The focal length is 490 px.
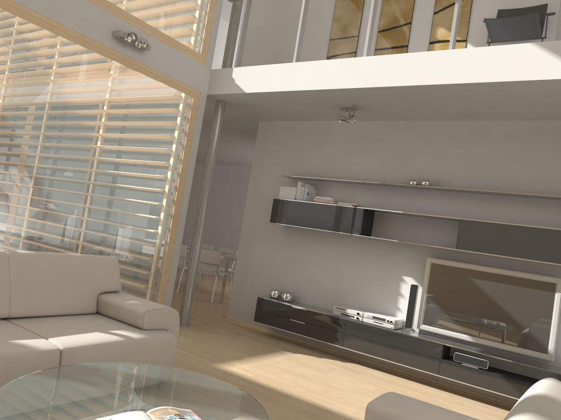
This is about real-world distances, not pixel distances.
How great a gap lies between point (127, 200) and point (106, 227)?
0.35 meters

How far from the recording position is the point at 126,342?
3.08 metres

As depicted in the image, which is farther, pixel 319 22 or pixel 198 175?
pixel 198 175

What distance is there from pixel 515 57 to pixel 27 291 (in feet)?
13.0

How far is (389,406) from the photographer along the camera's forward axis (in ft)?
6.87

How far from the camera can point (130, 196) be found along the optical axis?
4.89 metres

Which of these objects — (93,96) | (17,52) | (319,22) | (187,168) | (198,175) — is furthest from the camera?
(198,175)

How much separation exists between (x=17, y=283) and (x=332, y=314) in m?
3.22

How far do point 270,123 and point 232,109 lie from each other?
1.89 ft

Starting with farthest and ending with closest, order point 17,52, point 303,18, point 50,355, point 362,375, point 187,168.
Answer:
point 187,168 → point 303,18 → point 362,375 → point 17,52 → point 50,355

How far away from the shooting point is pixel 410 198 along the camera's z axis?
207 inches

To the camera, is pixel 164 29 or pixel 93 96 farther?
pixel 164 29

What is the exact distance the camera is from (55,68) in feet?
13.5

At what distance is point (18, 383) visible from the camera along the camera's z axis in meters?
2.21

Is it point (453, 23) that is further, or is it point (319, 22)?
point (319, 22)

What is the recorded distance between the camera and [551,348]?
4.27 metres

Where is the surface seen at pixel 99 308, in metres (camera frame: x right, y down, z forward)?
(-1.35, 0.74, 3.61)

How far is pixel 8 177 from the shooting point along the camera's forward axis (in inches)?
153

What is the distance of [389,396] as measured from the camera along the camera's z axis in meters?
2.22

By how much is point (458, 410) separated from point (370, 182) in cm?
240

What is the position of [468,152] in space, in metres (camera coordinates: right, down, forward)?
(1.92, -0.59, 4.98)

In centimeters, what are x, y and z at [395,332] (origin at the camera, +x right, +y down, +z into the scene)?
(115, 123, 485)

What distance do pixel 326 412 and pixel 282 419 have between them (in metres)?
0.43
